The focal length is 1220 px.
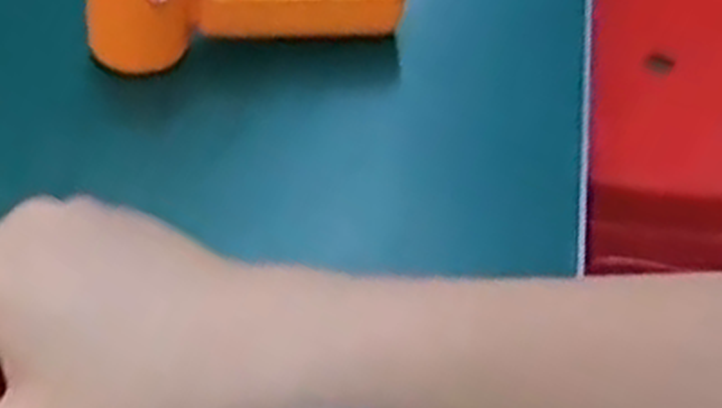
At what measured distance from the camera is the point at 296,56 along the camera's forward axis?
1.679ft

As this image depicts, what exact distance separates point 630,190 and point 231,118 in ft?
1.468

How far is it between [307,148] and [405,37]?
62 mm

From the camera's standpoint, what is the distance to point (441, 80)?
0.526 metres

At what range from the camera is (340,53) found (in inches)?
20.37

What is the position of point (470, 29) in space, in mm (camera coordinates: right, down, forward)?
(45, -73, 533)

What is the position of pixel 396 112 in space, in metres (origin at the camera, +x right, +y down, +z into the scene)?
(0.014, -0.038, 0.521)

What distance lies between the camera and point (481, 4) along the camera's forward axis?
21.21 inches

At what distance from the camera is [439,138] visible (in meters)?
0.524

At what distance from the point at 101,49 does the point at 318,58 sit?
9.0 centimetres

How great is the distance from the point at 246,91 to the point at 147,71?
0.044 meters

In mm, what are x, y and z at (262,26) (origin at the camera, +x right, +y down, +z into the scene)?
(-40, -72, 500)

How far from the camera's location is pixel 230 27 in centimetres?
49.9

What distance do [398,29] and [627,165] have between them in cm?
40.7

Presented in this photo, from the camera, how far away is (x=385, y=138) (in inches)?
20.55

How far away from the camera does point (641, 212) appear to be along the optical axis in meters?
0.902

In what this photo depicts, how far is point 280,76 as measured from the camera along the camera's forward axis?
20.23 inches

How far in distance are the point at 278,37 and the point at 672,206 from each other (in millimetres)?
469
